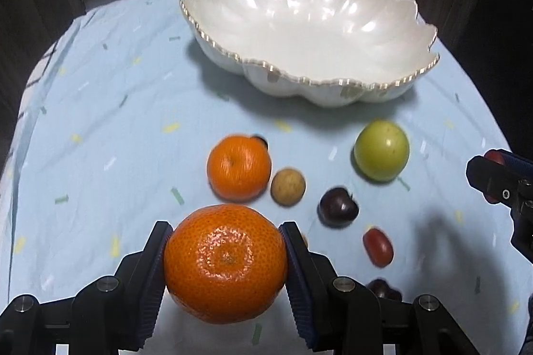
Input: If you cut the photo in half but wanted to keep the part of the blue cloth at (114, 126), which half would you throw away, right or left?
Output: right
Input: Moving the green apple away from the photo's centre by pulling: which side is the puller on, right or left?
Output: right
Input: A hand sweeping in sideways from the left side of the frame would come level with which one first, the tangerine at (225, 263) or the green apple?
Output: the tangerine
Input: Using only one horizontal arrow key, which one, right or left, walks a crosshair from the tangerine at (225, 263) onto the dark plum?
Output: right
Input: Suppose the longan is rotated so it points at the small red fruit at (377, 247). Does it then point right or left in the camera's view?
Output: right
